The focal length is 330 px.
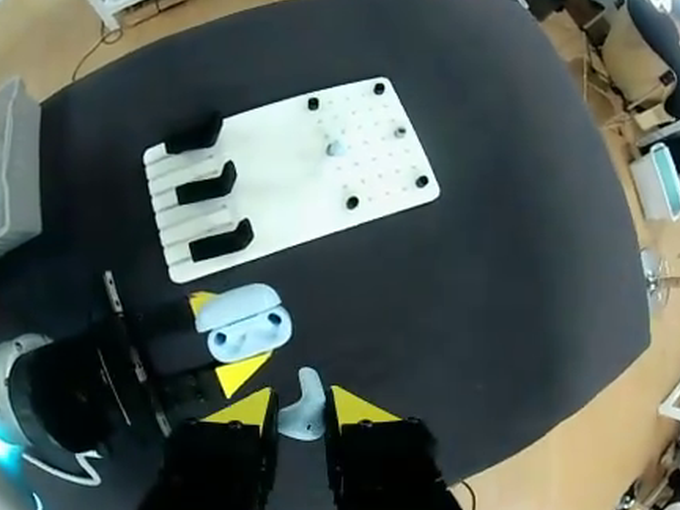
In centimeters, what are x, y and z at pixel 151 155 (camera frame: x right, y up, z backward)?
(-20.5, 11.4, -31.5)

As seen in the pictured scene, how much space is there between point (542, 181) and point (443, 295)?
0.21 meters

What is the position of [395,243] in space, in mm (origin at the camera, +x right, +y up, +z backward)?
(58, 12, -341)

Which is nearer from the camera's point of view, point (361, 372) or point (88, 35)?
point (361, 372)

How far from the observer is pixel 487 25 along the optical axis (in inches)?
15.67

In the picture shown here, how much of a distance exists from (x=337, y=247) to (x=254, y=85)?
0.702 ft

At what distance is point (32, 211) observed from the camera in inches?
11.06

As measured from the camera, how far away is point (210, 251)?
11.52 inches

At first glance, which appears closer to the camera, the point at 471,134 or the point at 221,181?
the point at 221,181

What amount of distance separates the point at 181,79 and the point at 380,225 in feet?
0.98

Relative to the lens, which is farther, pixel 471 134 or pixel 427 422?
pixel 471 134

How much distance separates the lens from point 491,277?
350mm

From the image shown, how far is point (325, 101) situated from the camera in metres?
0.34

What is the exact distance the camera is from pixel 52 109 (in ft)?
1.03

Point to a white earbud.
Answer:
(303, 413)

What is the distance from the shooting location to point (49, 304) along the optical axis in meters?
0.29

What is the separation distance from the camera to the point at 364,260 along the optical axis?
0.34m

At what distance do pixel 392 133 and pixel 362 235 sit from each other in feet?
0.40
